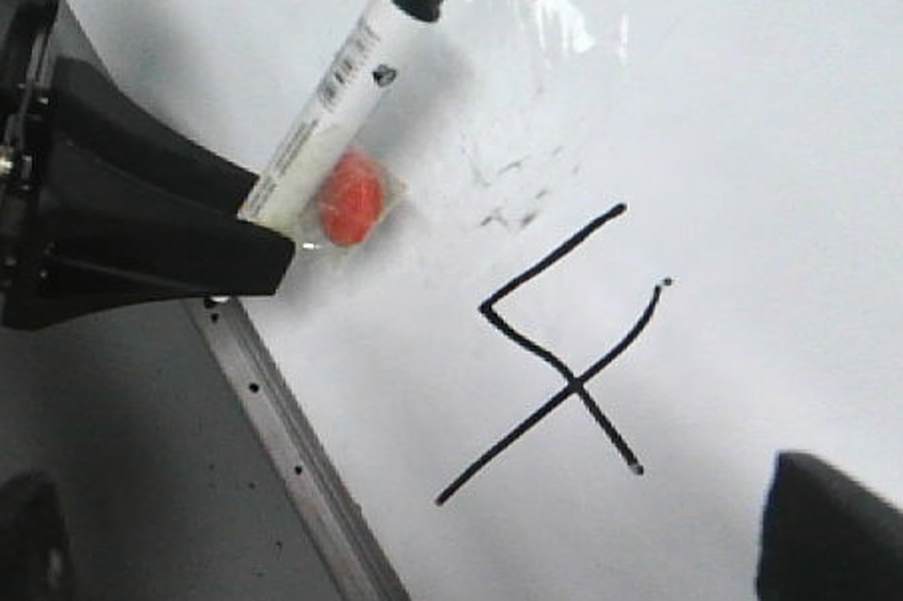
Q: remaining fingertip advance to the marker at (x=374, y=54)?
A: About 14.5 cm.
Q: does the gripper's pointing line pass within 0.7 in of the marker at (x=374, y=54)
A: No.
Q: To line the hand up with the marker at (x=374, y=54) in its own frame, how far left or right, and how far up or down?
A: Left 1.0 cm, then up 3.6 cm.
